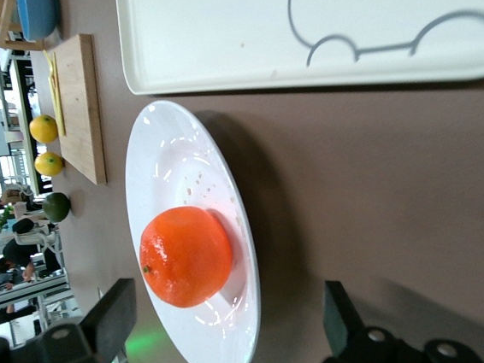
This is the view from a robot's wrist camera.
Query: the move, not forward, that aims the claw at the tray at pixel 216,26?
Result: 1.5 cm to the left; 15.1 cm up
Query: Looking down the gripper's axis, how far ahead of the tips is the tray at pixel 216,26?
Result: about 8.6 cm
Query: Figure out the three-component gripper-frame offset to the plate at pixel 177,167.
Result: 5.8 cm to the left; 4.4 cm up; 14.7 cm forward
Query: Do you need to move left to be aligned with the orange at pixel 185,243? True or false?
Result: true
